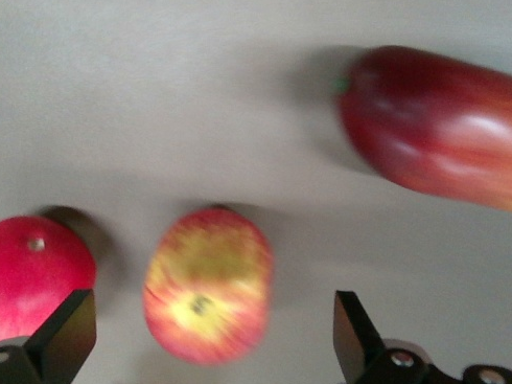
Using the gripper's own axes, the move from the fingertips to the oblong red-yellow mango-shaped fruit at <456, 128> is 0.10 metres to the right, 0.07 metres up and 0.01 metres forward.
Counting only the direction the gripper points, the plain pink-red round fruit at <15, 284> is ahead of the jaw tips by 0.04 metres.
Relative to the jaws, the side-to-side position of the plain pink-red round fruit at <15, 284> is 0.10 metres to the left.
